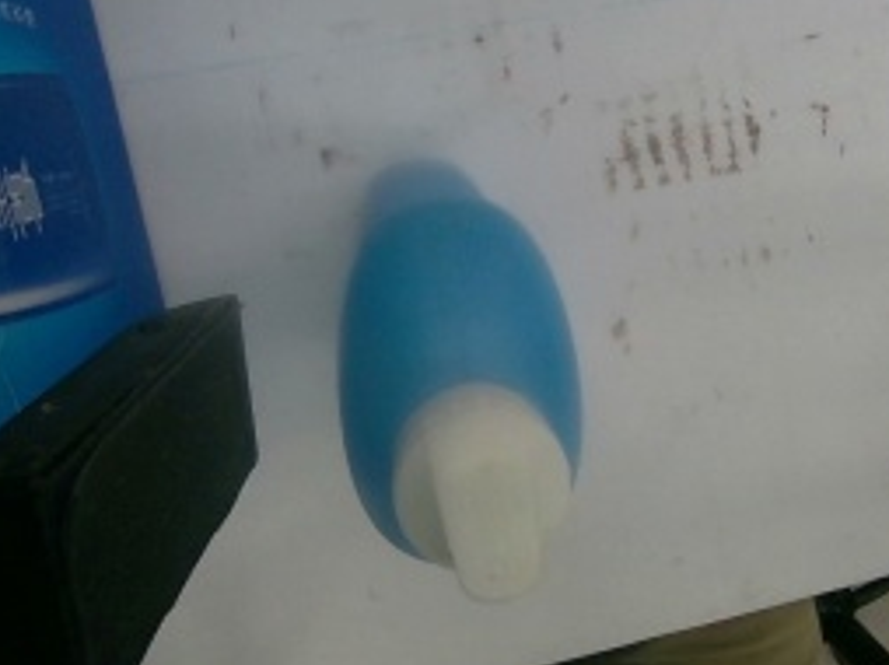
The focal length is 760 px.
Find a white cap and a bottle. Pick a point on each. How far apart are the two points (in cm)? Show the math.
White cap: at (484, 463), depth ≈ 13.5 cm
Bottle: at (460, 376), depth ≈ 15.0 cm
Difference across the image ≈ 1.5 cm
Depth difference = 15.0 − 13.5 = 1.5 cm
Total distance = √(difference across the image² + depth difference²) = √(1.5² + 1.5²) = 2.1 cm
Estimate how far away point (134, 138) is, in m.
0.290
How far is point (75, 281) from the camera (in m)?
0.222
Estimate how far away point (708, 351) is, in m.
0.349
